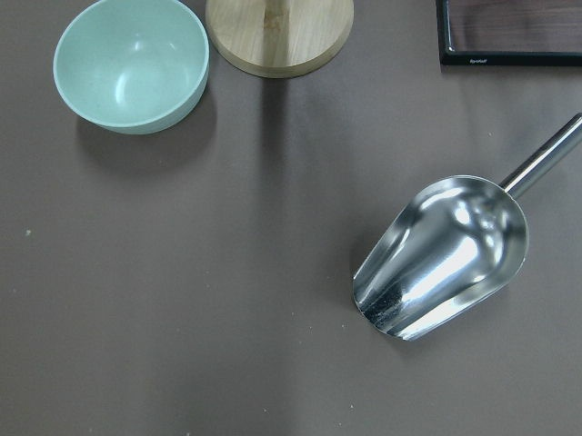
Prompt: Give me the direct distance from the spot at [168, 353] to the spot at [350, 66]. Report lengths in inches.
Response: 12.5

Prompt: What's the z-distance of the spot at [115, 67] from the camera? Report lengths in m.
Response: 0.406

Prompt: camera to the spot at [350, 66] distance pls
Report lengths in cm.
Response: 41.7

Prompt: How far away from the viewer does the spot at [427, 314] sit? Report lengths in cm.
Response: 33.6

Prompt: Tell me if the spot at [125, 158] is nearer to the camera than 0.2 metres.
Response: no

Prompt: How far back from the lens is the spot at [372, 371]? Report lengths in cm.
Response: 34.8

